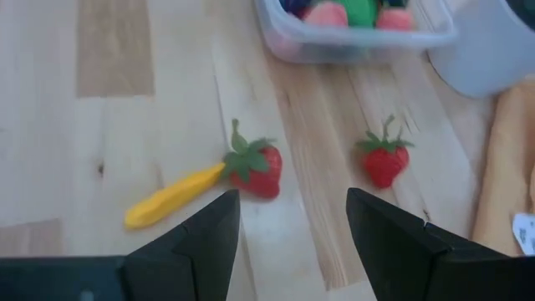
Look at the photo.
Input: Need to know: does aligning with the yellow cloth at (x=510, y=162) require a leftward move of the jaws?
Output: No
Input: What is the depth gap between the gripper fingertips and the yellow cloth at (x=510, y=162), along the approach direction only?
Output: 13.5 cm
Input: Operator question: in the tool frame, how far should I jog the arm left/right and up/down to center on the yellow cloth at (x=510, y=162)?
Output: Right 21.3 cm; down 4.1 cm
